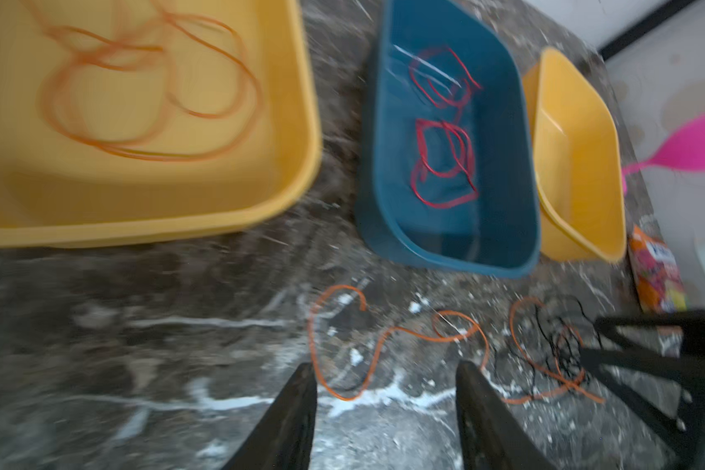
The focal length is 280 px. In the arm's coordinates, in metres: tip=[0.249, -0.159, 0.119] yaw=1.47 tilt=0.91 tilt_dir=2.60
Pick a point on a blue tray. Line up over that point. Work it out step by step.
Blue tray: pixel (484, 235)
Spot straight below the gripper: (300, 353)
Error right in the image ≈ 0.169 m
Error up in the image ≈ 0.096 m
Image right, in the arm's axes = (cos(yaw), sin(yaw)) = (cos(1.47), sin(1.47)) = (0.101, 0.995)
Image up, in the arm's axes = (-sin(yaw), cos(yaw)) = (-0.995, 0.101)
Move = error right × image right + error up × image up = 0.169 × (0.101, 0.995) + 0.096 × (-0.995, 0.101) = (-0.078, 0.178) m
Goal = tip + move = (0.249, -0.159) + (-0.078, 0.178) = (0.171, 0.019) m
Distance to move = √((-0.078)² + 0.178²) = 0.194 m
Already lined up (within 0.02 m)? 0.194 ≥ 0.02, so no
